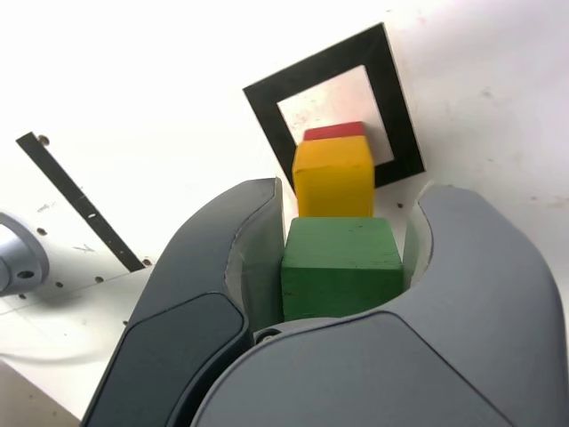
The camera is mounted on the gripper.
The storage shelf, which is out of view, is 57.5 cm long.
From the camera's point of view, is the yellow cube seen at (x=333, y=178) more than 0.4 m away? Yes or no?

no

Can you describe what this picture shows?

Seen from the wrist, a grey gripper has a green block between its fingers, with a yellow block and a red block lined up beyond it near a black square outline on a white surface.

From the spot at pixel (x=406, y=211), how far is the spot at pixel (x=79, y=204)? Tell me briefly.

~0.280 m

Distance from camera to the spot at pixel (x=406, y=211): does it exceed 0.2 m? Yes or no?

yes

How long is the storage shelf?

57.5 cm

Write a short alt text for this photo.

A grey robot gripper holds a green block next to yellow and red blocks on a white surface.

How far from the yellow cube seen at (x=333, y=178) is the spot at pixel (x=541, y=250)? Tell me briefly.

Roughly 0.212 m.

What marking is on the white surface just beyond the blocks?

A black square outline

